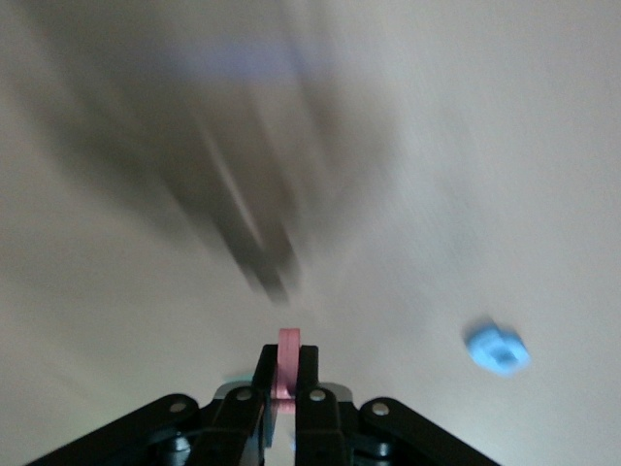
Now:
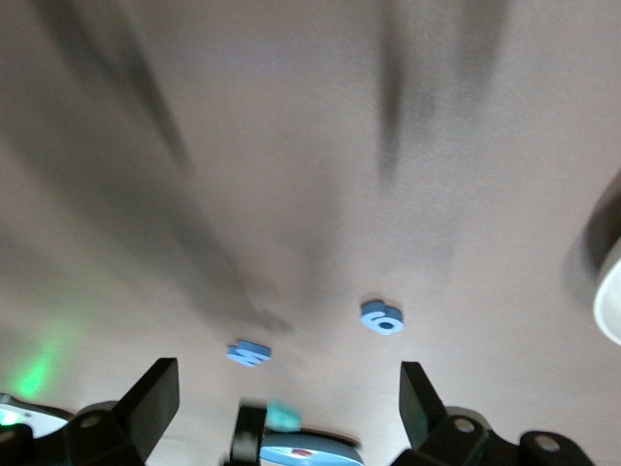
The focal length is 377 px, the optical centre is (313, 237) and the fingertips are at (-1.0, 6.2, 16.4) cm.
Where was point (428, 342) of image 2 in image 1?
[560, 381]
